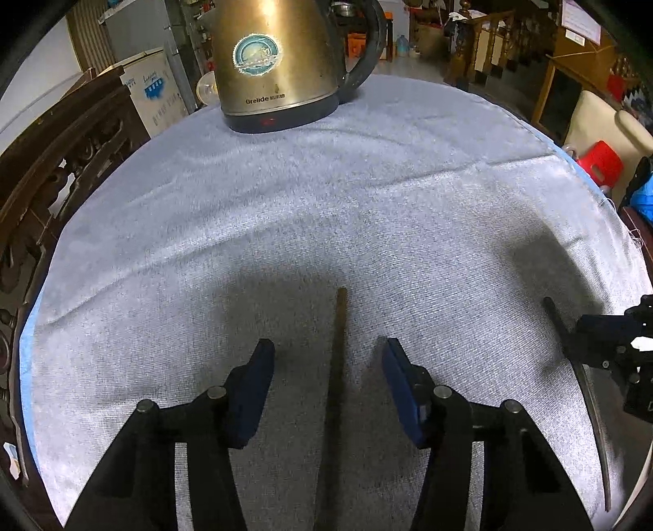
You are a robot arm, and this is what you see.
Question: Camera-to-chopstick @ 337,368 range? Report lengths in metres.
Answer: 0.129 meters

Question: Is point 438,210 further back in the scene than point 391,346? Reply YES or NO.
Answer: YES

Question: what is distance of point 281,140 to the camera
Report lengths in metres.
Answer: 0.245 meters

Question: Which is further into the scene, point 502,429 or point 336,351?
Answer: Point 336,351

